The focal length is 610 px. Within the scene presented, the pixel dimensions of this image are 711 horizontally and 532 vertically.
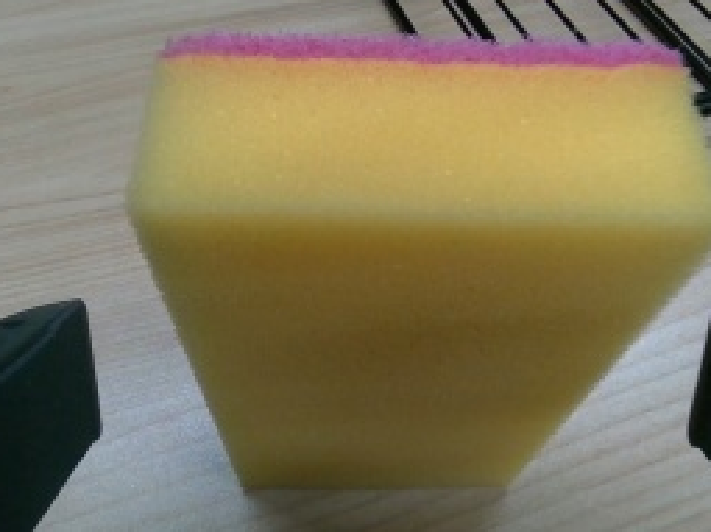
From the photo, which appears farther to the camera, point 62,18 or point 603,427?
point 62,18

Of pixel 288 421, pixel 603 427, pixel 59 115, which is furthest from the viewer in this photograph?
pixel 59 115

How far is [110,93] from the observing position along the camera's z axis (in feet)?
0.77

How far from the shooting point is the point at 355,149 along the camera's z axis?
0.236 ft

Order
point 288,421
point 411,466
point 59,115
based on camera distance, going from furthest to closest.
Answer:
1. point 59,115
2. point 411,466
3. point 288,421

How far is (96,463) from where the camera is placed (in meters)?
0.15

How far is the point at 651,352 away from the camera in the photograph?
0.18m

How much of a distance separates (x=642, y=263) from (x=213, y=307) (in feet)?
0.18

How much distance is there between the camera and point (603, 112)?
3.04 inches

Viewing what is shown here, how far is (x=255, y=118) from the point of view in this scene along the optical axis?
73 mm

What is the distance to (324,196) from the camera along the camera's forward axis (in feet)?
0.23

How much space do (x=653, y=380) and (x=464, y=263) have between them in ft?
0.43

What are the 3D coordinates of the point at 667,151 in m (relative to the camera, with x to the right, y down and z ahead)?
(0.038, -0.014, 0.075)

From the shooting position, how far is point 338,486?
0.15 meters

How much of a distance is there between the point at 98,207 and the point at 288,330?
5.68 inches

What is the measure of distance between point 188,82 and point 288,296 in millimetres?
30

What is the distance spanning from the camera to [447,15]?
27.3 cm

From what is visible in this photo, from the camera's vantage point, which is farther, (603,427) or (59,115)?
(59,115)

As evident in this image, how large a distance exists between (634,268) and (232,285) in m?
0.05

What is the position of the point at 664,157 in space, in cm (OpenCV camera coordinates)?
(3.7, -1.3, 7.4)

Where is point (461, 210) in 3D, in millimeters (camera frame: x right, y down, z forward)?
(12, -6, 70)

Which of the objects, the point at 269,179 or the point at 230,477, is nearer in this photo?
the point at 269,179
